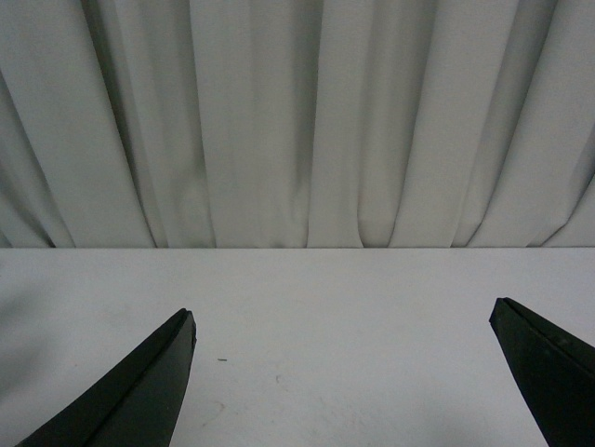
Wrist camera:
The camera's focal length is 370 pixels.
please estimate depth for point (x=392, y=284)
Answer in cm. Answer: 52.0
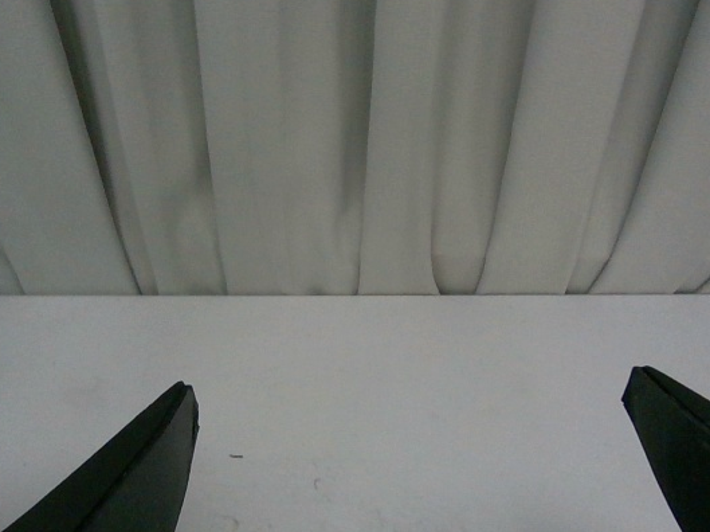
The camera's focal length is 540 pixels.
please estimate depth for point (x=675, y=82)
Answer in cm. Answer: 44.9
